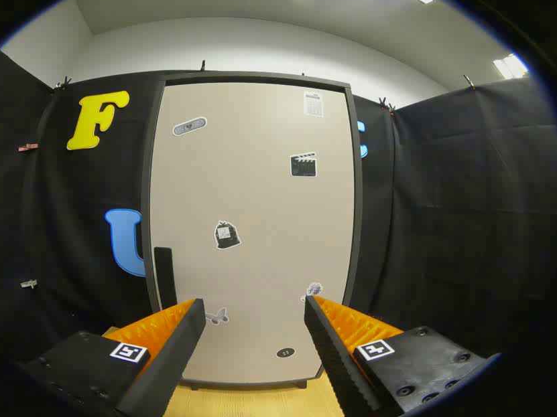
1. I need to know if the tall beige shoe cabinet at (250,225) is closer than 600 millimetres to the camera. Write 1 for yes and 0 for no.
1
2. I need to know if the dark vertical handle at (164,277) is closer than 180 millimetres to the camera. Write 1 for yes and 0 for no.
0
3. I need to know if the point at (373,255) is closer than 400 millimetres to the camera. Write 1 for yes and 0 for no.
0
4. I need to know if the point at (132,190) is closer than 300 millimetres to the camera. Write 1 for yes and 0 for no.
0
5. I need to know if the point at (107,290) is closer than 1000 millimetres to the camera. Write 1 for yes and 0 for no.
1
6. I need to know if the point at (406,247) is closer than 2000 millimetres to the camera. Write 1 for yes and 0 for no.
1
